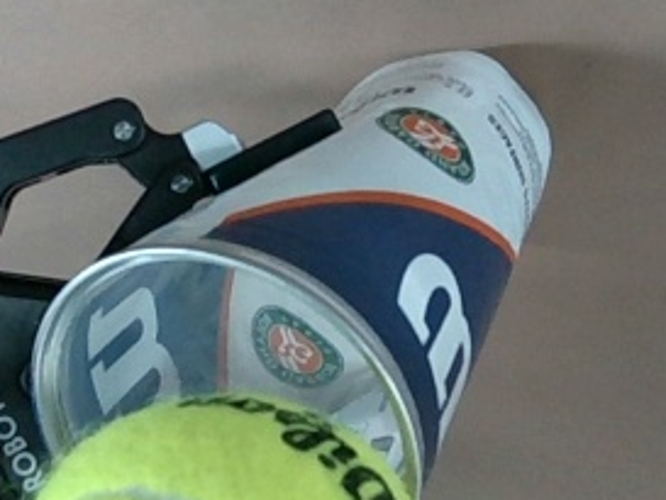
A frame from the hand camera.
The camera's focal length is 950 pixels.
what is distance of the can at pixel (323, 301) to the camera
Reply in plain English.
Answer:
Somewhere near 16.4 cm.
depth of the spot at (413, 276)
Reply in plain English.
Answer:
I'd say 18.9 cm.
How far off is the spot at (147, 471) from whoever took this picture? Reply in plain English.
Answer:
Looks like 12.8 cm.
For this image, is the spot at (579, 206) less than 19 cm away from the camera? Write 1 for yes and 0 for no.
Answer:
0
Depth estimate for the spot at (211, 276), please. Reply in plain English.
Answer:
I'd say 19.5 cm.
